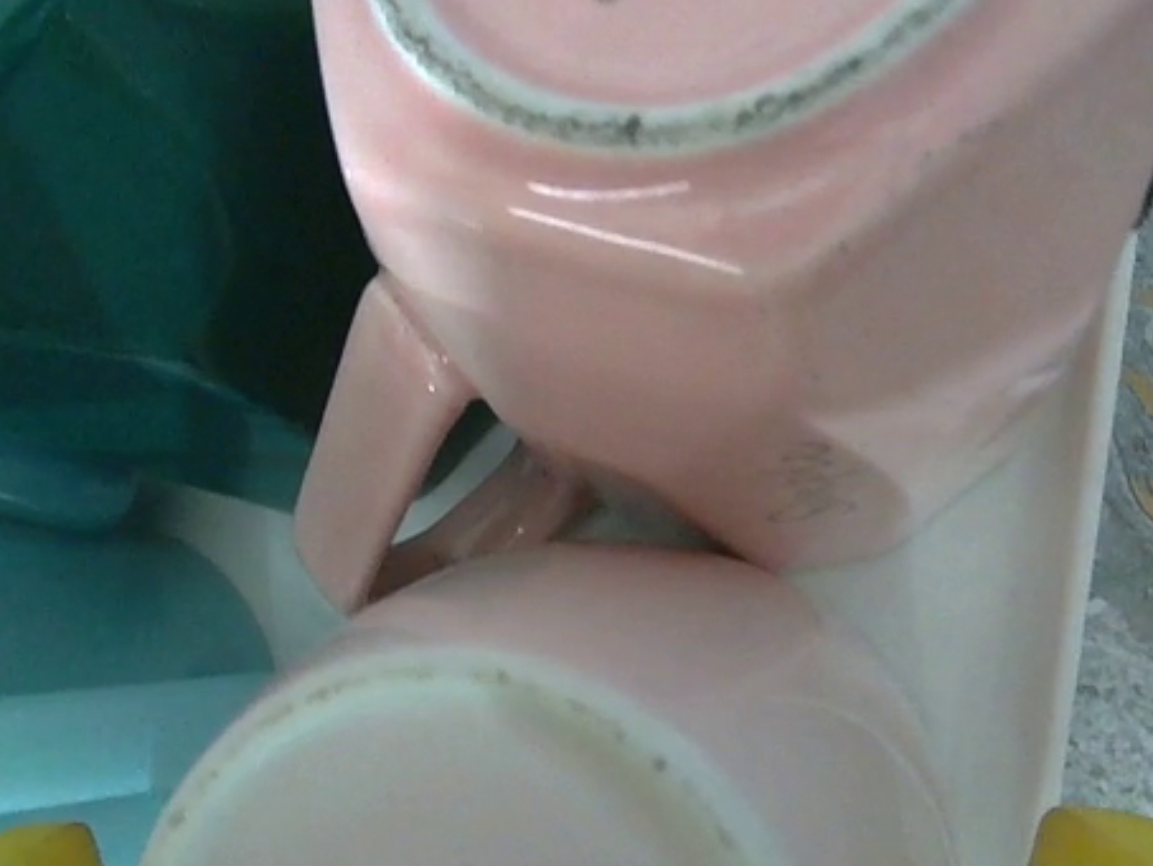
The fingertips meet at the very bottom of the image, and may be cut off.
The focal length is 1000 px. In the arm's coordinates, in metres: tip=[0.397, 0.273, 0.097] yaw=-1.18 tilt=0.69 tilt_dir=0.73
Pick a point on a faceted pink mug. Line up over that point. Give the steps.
Faceted pink mug: at (758, 184)
Going straight down, the gripper lands at: (568, 864)
Offset right in the image ~ 0.024 m
Offset up in the image ~ 0.047 m
Image right, in the arm's axes = (cos(yaw), sin(yaw)) = (cos(-1.18), sin(-1.18)) = (0.381, -0.925)
Image up, in the arm's axes = (-sin(yaw), cos(yaw)) = (0.925, 0.381)
Move = offset right * image right + offset up * image up = 0.024 * (0.381, -0.925) + 0.047 * (0.925, 0.381) = (0.053, -0.004) m
New position = tip + move = (0.397, 0.273) + (0.053, -0.004) = (0.450, 0.269) m
Distance to move = sqrt(0.053**2 + (-0.004)**2) = 0.053 m
Lined up before the move (within 0.02 m)? 0.053 >= 0.02, so no
